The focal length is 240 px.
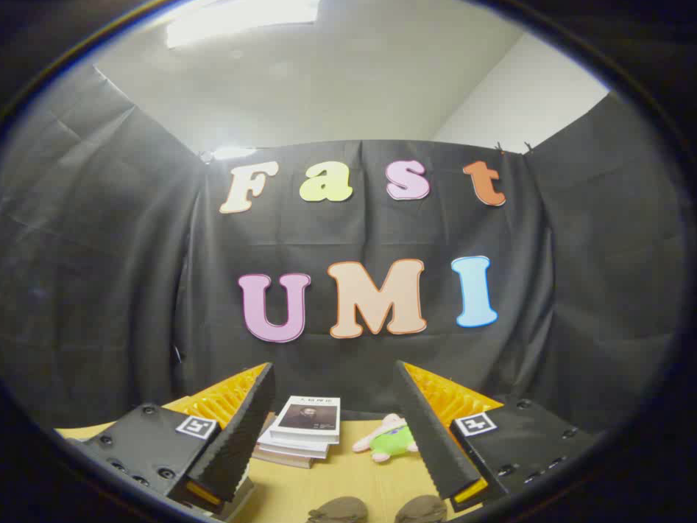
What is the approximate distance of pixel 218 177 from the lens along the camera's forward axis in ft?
4.015

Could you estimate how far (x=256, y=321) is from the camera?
937 mm

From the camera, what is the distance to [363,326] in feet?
2.916

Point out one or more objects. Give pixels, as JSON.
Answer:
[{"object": "wooden table", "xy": [352, 480]}]

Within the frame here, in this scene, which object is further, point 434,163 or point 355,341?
point 434,163

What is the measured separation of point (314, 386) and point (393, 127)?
8.495ft

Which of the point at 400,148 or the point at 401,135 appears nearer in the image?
the point at 400,148

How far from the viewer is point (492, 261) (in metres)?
0.888

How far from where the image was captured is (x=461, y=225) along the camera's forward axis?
960 millimetres

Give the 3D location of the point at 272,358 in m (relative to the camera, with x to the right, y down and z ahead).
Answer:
(-0.310, 0.454, 0.884)

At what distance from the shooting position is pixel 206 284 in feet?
3.260

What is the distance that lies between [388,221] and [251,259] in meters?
0.635

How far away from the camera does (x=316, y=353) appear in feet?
2.867

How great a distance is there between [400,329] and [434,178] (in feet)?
2.641

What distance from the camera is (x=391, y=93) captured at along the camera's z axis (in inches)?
65.26

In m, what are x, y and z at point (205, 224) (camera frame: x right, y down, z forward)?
(-0.746, -0.233, 1.101)

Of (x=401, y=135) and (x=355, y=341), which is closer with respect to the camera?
(x=355, y=341)

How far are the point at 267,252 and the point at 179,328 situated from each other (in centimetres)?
61.2
